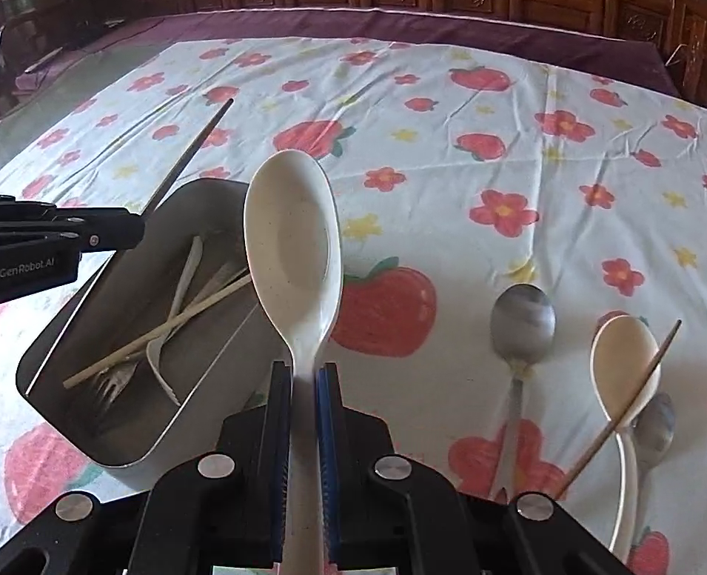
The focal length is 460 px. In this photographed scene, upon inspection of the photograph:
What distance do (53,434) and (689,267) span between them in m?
0.49

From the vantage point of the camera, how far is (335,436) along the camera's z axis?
3.60 inches

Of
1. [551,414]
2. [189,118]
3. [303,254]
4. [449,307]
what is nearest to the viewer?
[303,254]

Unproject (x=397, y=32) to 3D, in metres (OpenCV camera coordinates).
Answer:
(0.117, -0.597, 0.959)

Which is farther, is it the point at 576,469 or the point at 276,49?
the point at 276,49

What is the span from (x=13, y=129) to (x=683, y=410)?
3.183ft

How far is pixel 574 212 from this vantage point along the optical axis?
0.35 m

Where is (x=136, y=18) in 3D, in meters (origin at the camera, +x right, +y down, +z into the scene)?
(-0.871, -1.113, 1.486)

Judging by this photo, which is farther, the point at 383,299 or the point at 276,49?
the point at 276,49

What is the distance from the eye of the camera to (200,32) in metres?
1.14

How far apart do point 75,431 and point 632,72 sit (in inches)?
43.46

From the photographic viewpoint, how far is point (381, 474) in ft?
0.26

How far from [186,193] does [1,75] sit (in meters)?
1.75

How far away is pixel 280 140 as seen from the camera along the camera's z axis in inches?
17.86

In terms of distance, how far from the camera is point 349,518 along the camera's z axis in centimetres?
7.2

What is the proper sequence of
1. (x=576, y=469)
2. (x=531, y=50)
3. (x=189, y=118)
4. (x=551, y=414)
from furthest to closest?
1. (x=531, y=50)
2. (x=189, y=118)
3. (x=551, y=414)
4. (x=576, y=469)

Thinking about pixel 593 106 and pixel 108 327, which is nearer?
pixel 108 327

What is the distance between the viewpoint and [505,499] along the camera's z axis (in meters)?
0.21

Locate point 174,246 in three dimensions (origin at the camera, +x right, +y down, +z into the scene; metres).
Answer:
(-0.137, -0.031, 0.330)

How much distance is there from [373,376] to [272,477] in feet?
0.63

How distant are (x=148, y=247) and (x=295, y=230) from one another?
208 mm

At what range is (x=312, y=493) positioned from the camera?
0.10 metres

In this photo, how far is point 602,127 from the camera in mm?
439
